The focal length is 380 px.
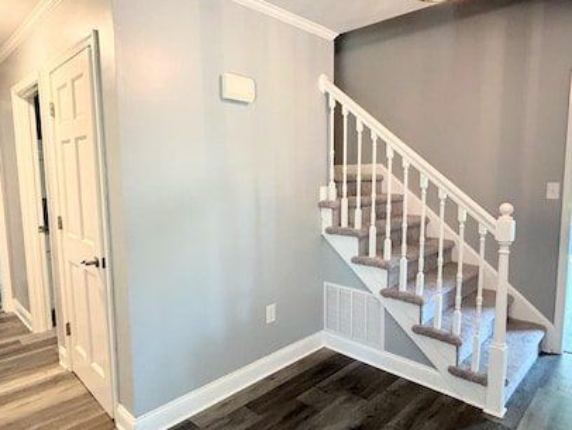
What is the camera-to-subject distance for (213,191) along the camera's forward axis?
2.16 meters

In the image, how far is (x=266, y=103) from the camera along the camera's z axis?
7.91 ft

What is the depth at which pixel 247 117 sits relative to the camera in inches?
90.4

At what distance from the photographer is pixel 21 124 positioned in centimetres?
315

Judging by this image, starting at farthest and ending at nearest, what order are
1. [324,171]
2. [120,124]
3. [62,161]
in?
[324,171] → [62,161] → [120,124]

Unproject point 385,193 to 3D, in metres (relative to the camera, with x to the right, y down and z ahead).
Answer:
(0.90, -0.19, 3.40)

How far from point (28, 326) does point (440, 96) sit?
159 inches

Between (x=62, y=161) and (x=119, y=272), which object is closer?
(x=119, y=272)

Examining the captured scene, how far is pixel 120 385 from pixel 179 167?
120 cm

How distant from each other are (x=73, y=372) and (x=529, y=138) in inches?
141

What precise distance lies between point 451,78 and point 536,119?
716 mm

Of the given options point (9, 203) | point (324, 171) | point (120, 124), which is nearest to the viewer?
point (120, 124)

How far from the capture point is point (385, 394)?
2323mm

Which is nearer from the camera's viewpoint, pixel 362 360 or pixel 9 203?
pixel 362 360

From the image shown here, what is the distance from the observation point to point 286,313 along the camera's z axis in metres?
2.68

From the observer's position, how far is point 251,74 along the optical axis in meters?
2.30

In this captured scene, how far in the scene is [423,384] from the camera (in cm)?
240

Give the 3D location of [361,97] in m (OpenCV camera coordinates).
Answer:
(0.72, -1.10, 3.58)

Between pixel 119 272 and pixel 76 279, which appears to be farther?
pixel 76 279

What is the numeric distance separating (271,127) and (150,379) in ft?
5.23

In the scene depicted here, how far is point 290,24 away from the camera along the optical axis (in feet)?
8.28

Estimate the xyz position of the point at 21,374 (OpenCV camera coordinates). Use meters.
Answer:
(-1.77, 1.07, 2.66)

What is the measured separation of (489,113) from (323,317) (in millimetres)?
2021
